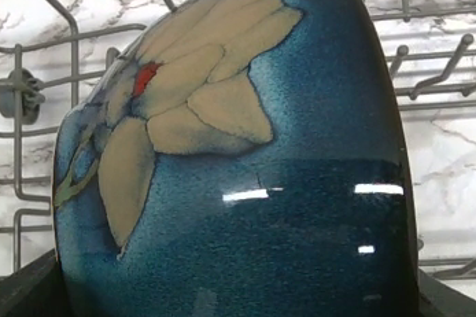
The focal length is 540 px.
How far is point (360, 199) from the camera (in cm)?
9.3
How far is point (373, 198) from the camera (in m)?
0.09
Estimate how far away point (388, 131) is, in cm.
9.6
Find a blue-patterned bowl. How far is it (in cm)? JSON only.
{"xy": [235, 222], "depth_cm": 9.5}
